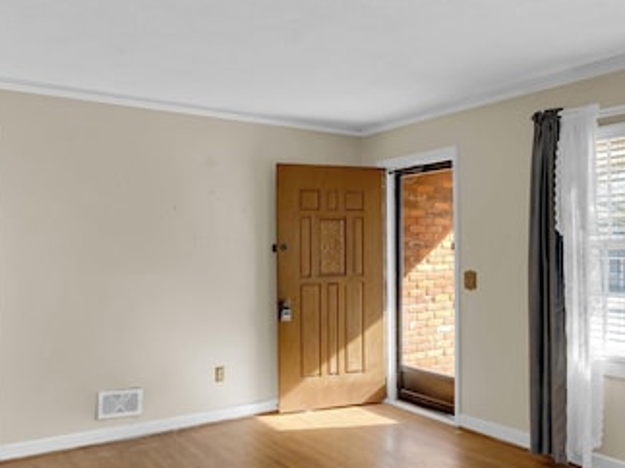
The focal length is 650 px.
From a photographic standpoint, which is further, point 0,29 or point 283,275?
point 283,275

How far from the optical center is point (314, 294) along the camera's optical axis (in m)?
5.61

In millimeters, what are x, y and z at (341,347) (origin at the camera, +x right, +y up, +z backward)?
(267, -999, -5679)

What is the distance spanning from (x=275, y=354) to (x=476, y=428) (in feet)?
6.04

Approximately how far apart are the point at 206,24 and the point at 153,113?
192 centimetres

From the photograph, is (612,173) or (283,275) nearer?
(612,173)

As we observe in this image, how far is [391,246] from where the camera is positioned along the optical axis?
19.2ft

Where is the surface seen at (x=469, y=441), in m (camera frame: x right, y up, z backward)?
(1.14, -1.51, -4.55)

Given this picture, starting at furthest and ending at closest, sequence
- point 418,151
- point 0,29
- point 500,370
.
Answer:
point 418,151 → point 500,370 → point 0,29

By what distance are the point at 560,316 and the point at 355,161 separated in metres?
2.83

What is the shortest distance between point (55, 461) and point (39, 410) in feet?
1.23

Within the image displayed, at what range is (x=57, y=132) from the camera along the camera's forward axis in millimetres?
4781

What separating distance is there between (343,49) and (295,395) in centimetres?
302

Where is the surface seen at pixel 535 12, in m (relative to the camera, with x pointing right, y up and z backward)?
(1.08, 1.07, -3.08)

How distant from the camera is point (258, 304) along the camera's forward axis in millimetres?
5599

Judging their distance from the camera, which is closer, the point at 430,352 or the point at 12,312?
the point at 12,312

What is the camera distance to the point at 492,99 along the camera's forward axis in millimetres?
4665

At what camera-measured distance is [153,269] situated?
5.13 metres

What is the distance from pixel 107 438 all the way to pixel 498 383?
2.88 m

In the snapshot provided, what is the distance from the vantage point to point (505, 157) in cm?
456

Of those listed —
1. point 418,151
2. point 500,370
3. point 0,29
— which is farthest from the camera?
point 418,151

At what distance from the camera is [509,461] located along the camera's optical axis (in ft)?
13.4

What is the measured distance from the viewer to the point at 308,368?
5563 mm
